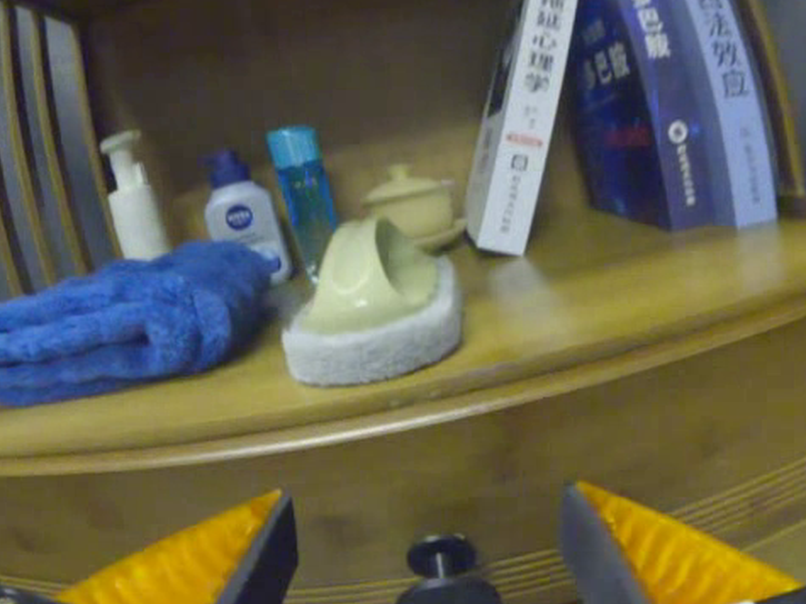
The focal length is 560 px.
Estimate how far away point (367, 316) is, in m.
0.203
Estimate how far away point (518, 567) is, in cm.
19.4
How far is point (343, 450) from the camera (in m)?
0.184
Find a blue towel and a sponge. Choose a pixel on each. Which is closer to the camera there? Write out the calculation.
Blue towel: pixel (131, 323), depth ≈ 23.5 cm
Sponge: pixel (357, 357), depth ≈ 20.0 cm
Compare the depths: 20.0 < 23.5
Answer: sponge
